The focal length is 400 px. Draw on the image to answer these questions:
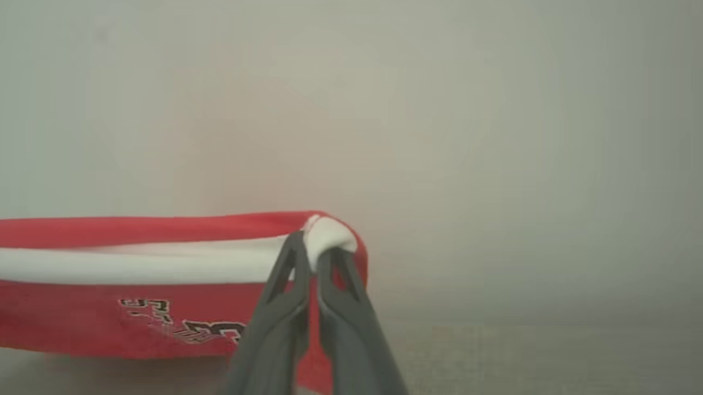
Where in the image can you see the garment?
(55, 316)

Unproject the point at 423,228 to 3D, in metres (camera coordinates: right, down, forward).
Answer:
(0.069, 0.029, 0.378)

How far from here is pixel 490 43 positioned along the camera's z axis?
0.310 m

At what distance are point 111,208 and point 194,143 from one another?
0.159 meters

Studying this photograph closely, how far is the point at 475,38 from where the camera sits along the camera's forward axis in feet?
1.023

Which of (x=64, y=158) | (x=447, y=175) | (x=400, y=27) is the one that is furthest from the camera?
(x=64, y=158)

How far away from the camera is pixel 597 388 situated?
0.223 m

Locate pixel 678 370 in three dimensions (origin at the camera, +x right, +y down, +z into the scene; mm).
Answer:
(193, 101, 227)

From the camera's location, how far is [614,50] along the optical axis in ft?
0.964

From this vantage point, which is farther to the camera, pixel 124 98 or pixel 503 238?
pixel 124 98

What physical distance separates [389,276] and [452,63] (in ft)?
0.680

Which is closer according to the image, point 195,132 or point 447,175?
point 447,175

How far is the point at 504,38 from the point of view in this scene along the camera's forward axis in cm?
30.7

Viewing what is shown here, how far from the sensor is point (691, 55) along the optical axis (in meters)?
0.284

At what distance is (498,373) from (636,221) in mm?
187

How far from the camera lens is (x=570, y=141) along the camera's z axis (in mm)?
322

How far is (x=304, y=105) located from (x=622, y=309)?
34.1 cm

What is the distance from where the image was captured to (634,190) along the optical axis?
32.3 centimetres
